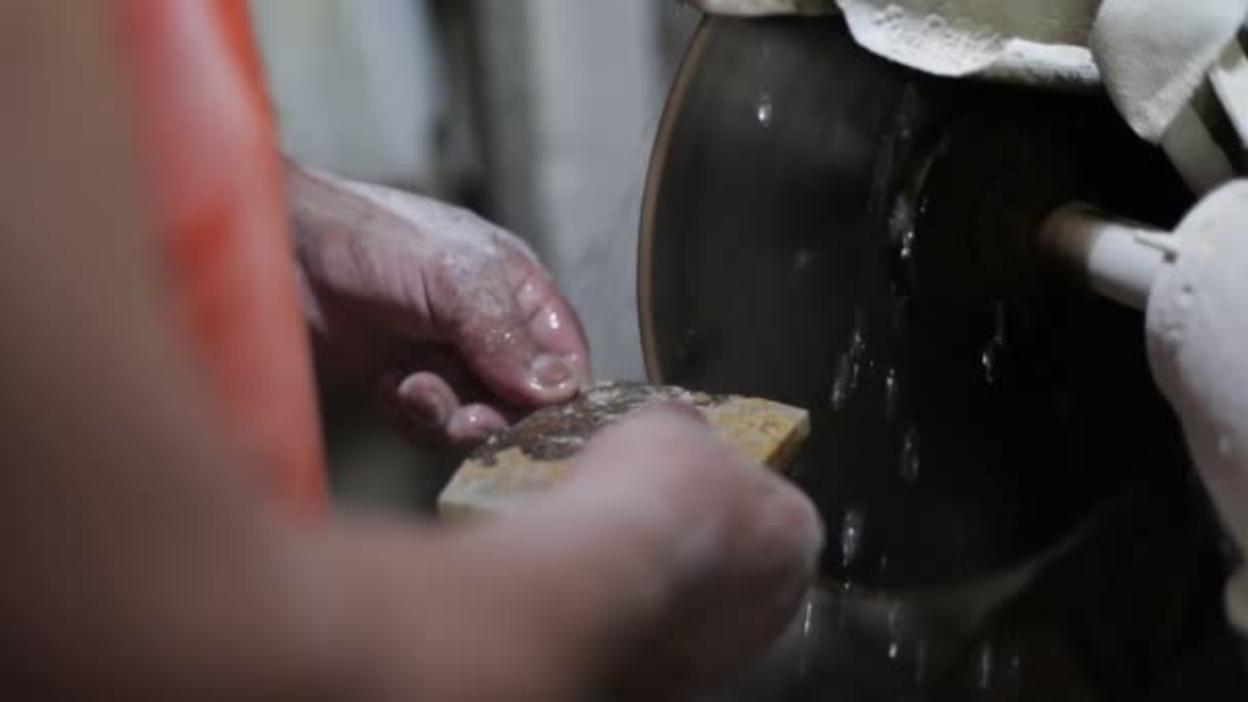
The direct distance between the metal shaft @ (1107, 251) and the cutting disc @ (902, 294) works out to 10.7 centimetres.
The direct distance between the speckled stone block @ (598, 411) and the spot at pixel (1119, 29) works out to 25.5 centimetres.
The direct distance between the spot at pixel (711, 290) and the spot at pixel (686, 216) works out to 3.6 centimetres.
